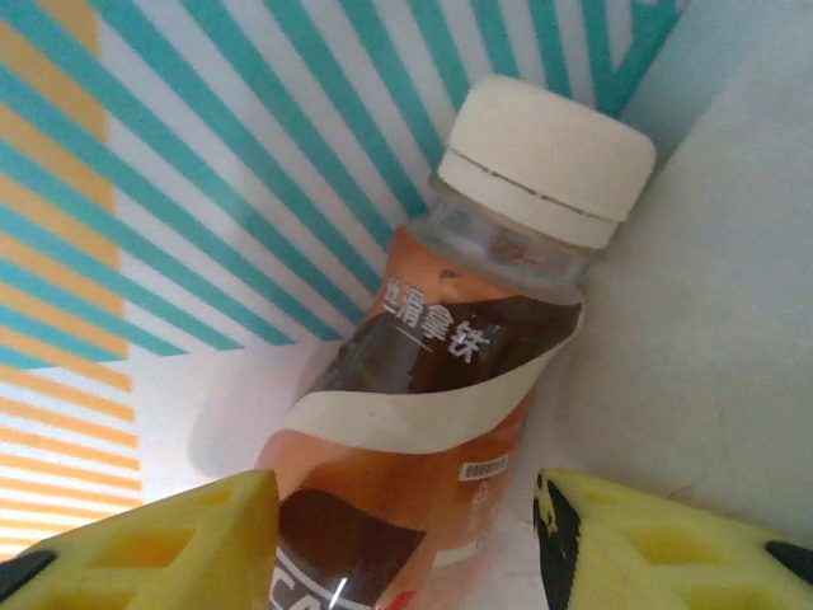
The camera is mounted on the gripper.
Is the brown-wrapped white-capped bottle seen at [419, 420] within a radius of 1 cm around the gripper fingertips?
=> no
